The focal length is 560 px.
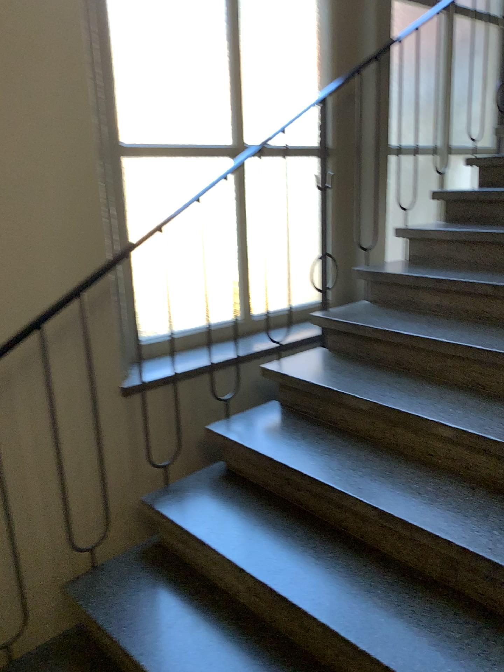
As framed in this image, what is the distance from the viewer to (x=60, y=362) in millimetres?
2035

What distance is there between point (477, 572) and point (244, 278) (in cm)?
172

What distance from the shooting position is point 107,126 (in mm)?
1988

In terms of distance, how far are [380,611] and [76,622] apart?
3.47 ft

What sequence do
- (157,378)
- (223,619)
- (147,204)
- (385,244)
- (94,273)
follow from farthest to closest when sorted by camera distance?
(385,244) > (147,204) > (157,378) > (94,273) > (223,619)

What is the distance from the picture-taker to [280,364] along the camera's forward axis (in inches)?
89.4

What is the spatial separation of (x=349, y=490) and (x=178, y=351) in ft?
3.74

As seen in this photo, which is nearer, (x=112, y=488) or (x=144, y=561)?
(x=144, y=561)

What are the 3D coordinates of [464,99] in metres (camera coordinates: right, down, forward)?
(1.17, -1.25, 3.06)

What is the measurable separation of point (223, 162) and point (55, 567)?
184 centimetres

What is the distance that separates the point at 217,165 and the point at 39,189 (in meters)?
0.95

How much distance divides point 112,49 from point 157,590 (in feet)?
6.46

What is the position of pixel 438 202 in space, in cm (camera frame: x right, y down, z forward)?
(98, -66, 291)

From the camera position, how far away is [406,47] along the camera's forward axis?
114 inches

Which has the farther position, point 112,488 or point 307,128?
point 307,128

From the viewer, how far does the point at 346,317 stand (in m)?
2.38

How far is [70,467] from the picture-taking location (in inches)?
83.0

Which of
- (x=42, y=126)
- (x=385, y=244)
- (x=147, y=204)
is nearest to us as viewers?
(x=42, y=126)

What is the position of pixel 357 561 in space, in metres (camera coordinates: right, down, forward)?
(0.30, 0.66, 1.59)

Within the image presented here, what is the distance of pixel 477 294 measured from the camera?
7.51 feet

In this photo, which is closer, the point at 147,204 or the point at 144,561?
the point at 144,561

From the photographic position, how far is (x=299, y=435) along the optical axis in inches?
82.8

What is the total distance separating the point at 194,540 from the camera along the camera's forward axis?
5.69 ft
